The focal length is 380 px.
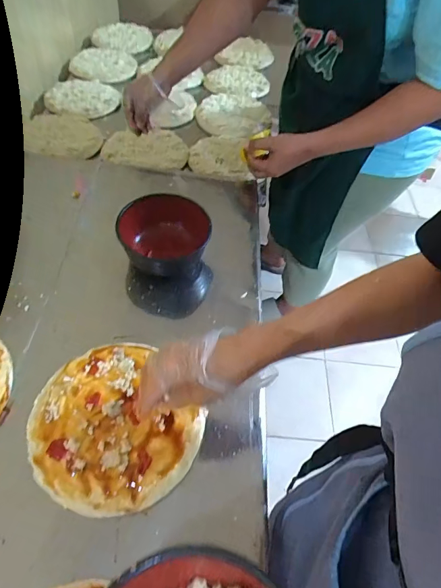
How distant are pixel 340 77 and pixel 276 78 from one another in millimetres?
722

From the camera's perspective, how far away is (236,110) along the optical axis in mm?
1067

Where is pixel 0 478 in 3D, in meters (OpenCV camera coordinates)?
(-0.348, 0.292, 0.608)

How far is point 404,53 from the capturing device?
624 mm

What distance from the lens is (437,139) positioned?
78.1 centimetres

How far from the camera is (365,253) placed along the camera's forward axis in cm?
177.1

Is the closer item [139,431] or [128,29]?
[139,431]

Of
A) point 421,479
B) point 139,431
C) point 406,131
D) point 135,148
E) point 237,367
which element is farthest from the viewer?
point 135,148

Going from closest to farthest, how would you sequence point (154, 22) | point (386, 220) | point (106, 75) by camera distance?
point (106, 75)
point (386, 220)
point (154, 22)

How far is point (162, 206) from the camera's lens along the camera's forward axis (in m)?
0.62

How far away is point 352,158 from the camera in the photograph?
78.4 cm

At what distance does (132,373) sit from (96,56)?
117.1cm

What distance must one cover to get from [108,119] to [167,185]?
470mm

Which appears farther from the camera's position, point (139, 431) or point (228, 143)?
point (228, 143)

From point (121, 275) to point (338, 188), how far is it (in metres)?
0.53

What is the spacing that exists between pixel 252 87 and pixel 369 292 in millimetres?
1026

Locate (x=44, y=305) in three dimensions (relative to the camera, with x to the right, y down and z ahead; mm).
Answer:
(-265, 18, 577)

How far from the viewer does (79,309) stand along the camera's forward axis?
596 mm

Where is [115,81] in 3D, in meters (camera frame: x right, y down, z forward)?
(-0.311, -0.630, 1.138)

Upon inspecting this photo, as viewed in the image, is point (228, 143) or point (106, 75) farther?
point (106, 75)

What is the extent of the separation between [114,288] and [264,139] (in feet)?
1.28

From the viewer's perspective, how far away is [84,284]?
605 millimetres

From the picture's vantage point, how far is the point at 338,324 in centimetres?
35.4
